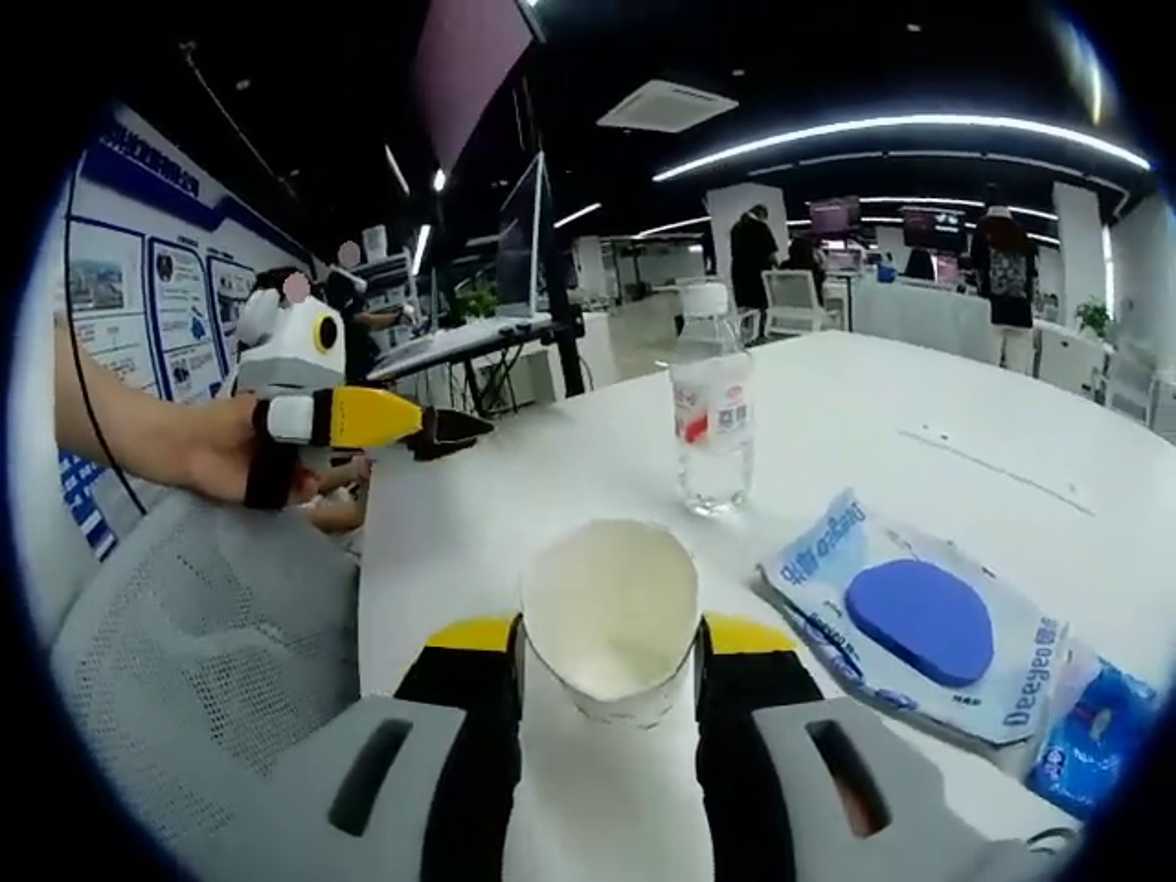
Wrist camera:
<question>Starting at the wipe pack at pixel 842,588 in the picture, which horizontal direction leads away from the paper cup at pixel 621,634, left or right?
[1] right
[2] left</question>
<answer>[1] right</answer>
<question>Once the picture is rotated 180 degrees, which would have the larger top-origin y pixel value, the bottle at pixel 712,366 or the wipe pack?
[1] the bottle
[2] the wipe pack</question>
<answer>[1] the bottle</answer>
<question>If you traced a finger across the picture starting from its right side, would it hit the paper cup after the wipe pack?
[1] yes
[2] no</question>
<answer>[1] yes</answer>
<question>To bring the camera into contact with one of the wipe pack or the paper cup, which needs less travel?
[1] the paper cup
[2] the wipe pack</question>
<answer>[1] the paper cup</answer>
